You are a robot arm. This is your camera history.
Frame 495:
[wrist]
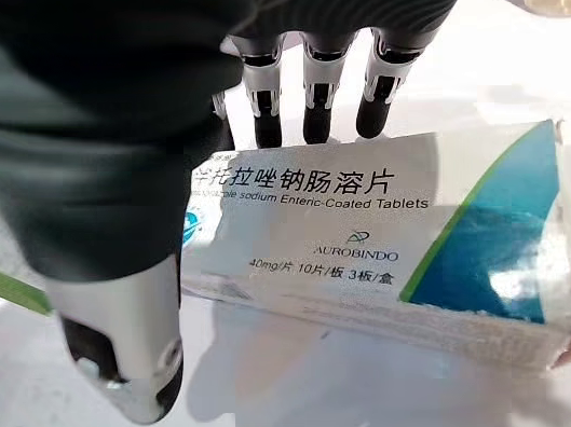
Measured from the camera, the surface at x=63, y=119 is 4.6cm away.
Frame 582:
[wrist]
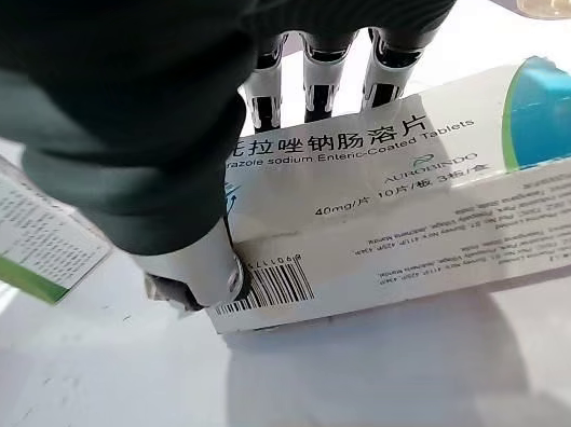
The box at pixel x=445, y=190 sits 7.5cm from the camera.
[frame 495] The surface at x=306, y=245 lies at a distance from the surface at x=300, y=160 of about 3.3cm.
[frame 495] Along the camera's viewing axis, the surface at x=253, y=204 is 10.9cm out.
